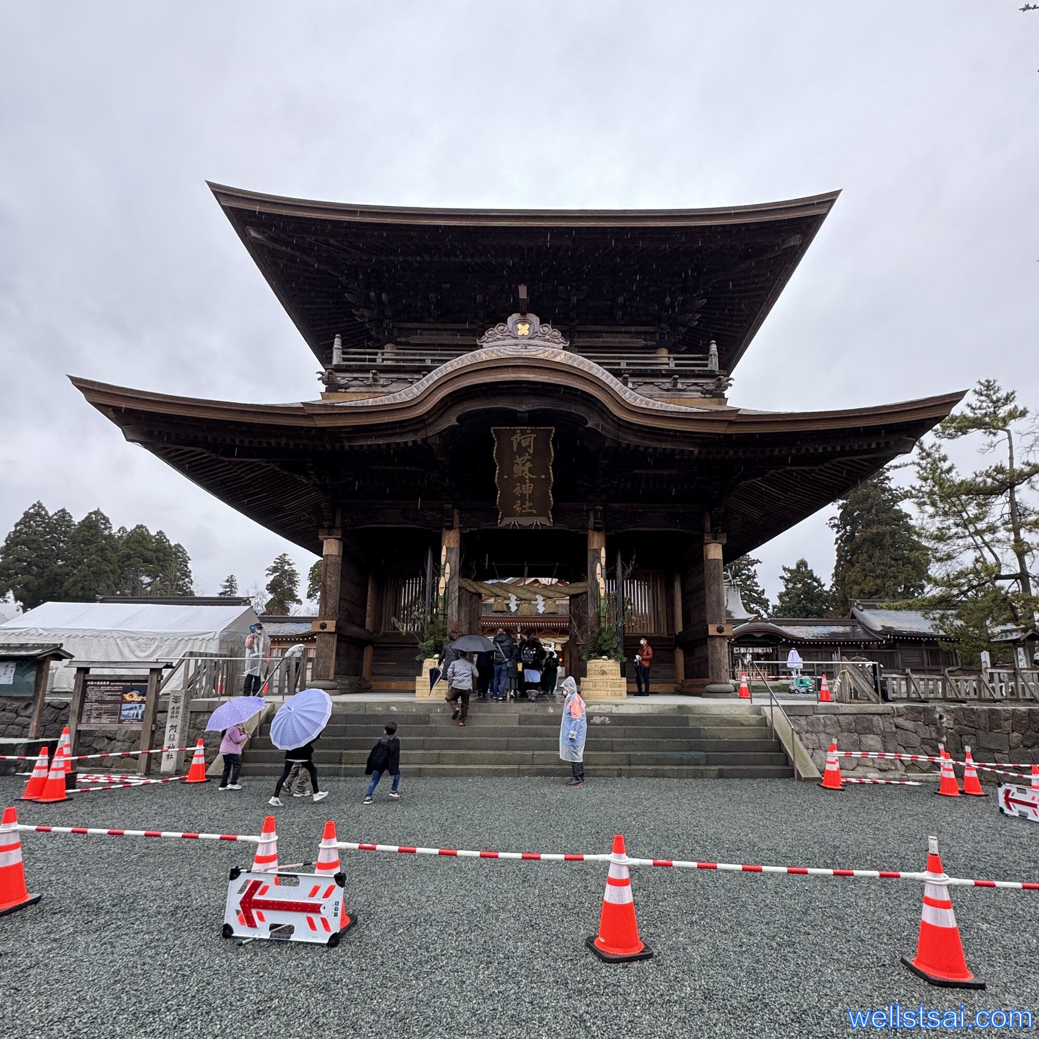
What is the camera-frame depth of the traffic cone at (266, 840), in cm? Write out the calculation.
Opposite edges: (266, 816), (266, 871)
True size across the line of sight ≈ 33.3 cm
Size in the image = 871 − 816 = 55 px
Focal length ≈ 610 px
Depth = focal length × true size / size in the image = 610 × 33.3 / 55 = 369.3 cm
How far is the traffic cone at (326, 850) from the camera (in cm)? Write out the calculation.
Opposite edges: (330, 820), (326, 874)
True size across the line of sight ≈ 33.0 cm
Size in the image = √((330 − 326)² + (874 − 820)²) = 54 px
Depth = focal length × true size / size in the image = 610 × 33.0 / 54 = 372.8 cm
